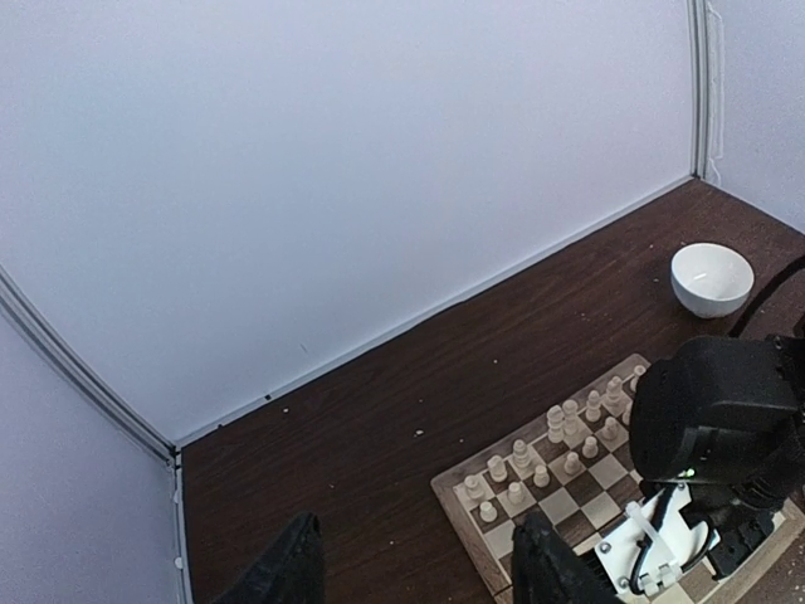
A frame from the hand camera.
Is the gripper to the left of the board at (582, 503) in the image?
yes

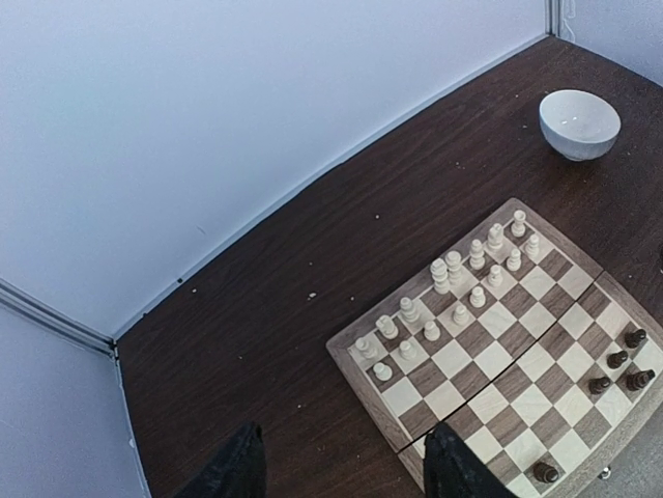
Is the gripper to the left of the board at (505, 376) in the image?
yes

